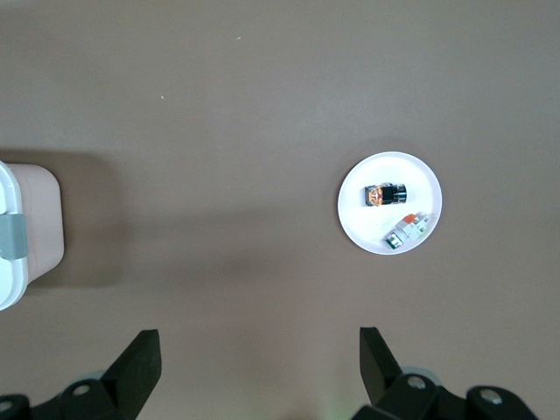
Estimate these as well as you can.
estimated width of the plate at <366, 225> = 19cm
